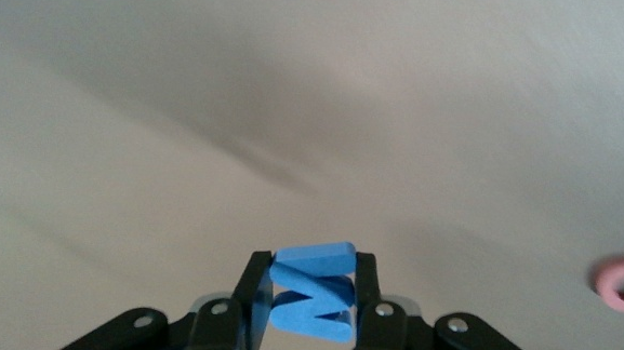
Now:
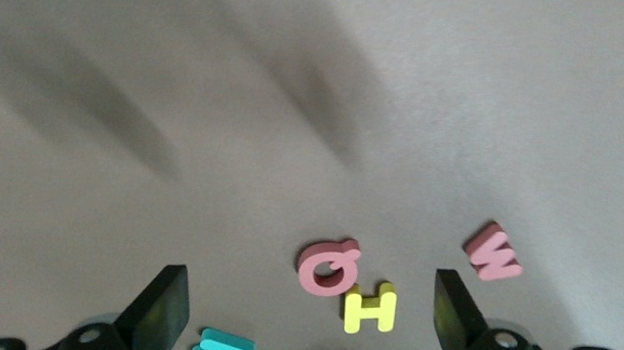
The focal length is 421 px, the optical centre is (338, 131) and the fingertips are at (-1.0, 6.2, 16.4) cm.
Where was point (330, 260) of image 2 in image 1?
out of view
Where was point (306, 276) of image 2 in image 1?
[608, 294]
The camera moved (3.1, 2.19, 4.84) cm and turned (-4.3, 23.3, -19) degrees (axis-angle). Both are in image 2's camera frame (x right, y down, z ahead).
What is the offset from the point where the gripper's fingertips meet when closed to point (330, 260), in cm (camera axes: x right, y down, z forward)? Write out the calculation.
In image 1: out of view, so can't triangulate
Estimated depth: about 23.0 cm
Right of the camera = (x - centre x) * depth / focal length = (330 - 338) * 23.0 / 421 = -0.4 cm
Down from the camera = (y - centre y) * depth / focal length = (260 - 131) * 23.0 / 421 = 7.0 cm
Offset = (right, down, depth) - fingertips = (-0.4, 7.0, 23.0) - (-1.0, 6.2, 16.4) = (0.6, 0.8, 6.6) cm
Would closing now pinch that exact spot? no
